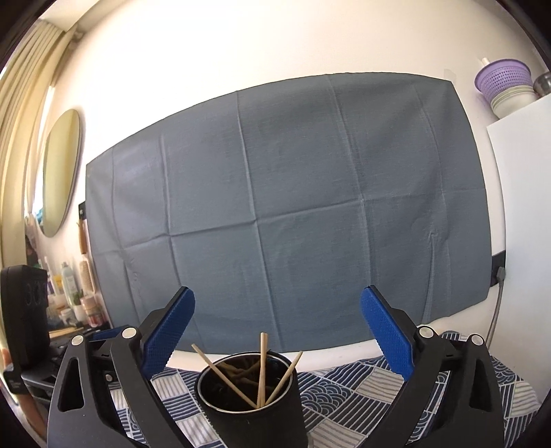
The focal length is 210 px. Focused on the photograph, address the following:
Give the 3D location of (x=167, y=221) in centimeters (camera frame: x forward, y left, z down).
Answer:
(44.1, 24.5, -1.9)

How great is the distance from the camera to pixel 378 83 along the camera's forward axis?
1.177 feet

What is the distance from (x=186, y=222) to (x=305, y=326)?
0.34 m

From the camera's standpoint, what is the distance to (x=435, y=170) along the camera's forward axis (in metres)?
0.35

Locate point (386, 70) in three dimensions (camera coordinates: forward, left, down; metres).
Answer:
(0.352, -0.272, -0.386)

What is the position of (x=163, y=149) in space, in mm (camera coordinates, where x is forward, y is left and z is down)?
(436, 269, -193)

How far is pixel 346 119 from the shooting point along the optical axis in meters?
0.38

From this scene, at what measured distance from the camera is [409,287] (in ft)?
1.23

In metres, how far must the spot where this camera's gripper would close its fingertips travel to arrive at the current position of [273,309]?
0.32

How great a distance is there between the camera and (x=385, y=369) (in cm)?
29.2

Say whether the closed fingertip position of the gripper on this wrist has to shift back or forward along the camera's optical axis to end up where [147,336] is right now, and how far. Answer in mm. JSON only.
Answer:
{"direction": "back", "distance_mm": 61}

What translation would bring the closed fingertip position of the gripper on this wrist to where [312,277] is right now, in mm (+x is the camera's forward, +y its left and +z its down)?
(273, -71, 56)

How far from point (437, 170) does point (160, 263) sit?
0.67 meters

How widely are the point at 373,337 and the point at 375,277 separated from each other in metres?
0.15

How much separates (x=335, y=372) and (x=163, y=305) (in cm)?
42.8

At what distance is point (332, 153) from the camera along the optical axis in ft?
1.27

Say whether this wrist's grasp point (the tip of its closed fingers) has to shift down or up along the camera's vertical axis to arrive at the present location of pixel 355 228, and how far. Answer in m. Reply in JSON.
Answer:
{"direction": "up", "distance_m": 0.038}

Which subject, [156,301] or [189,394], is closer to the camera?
[189,394]

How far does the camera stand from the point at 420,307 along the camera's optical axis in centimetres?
37.5

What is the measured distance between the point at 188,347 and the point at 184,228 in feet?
1.03

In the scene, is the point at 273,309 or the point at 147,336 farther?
the point at 273,309

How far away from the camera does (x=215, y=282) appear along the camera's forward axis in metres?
0.43

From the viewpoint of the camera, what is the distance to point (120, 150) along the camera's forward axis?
46.0 cm

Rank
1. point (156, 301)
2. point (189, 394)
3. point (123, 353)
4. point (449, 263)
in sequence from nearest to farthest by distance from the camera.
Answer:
point (123, 353) → point (189, 394) → point (449, 263) → point (156, 301)

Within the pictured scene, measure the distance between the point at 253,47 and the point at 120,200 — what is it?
53.7 centimetres

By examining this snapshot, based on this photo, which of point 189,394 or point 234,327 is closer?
point 189,394

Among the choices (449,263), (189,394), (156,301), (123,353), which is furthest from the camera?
(156,301)
